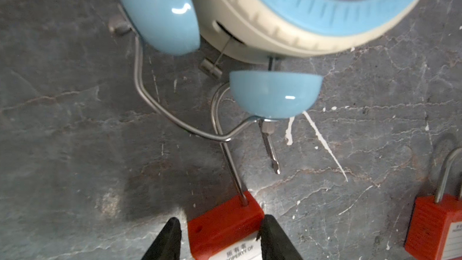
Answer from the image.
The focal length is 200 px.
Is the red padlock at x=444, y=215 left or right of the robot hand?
right
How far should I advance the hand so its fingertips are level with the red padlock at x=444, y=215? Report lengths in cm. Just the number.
3.3
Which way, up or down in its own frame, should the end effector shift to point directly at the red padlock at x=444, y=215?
down
